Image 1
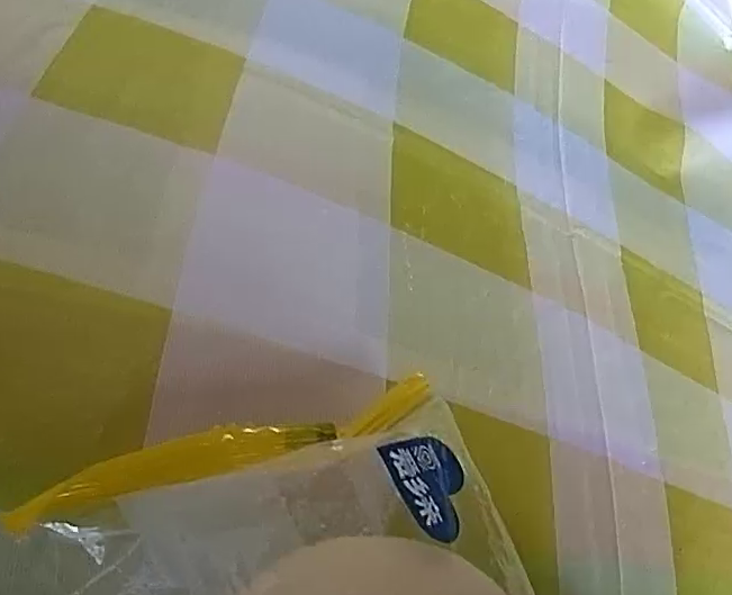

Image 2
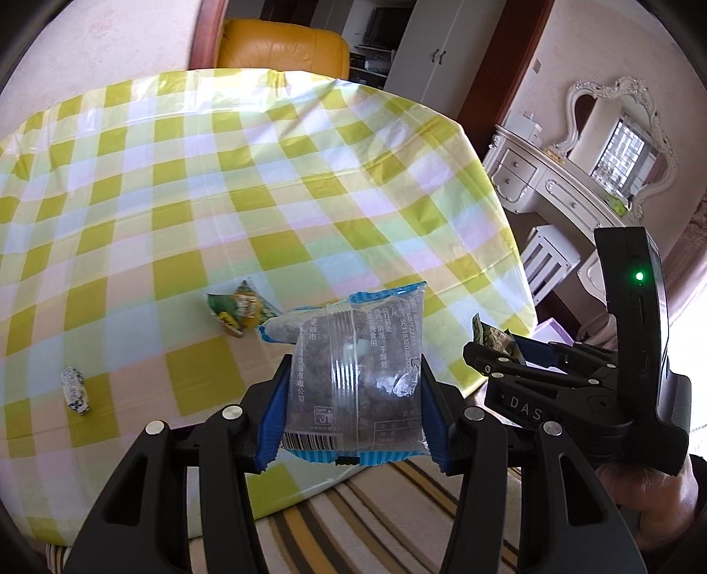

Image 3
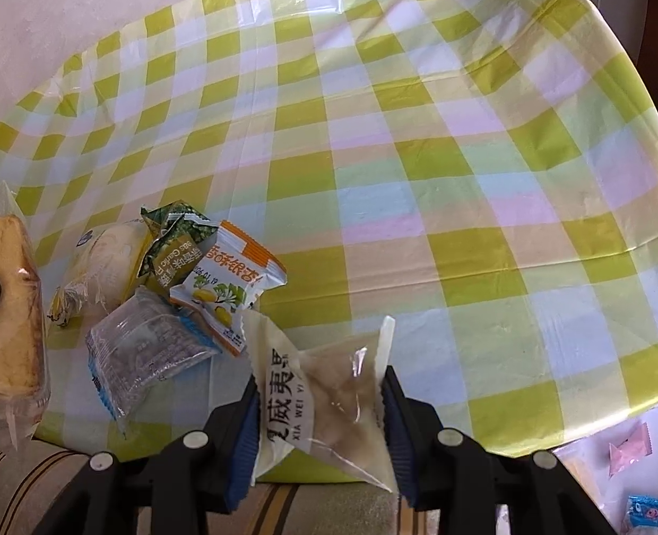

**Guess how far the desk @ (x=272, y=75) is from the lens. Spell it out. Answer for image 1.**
Nine inches

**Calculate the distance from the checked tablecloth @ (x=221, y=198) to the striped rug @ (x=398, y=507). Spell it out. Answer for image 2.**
Fifteen inches

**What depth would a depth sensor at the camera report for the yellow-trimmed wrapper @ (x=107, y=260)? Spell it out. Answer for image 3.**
Eight inches

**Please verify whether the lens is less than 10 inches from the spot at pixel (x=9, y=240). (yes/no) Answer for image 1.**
Yes

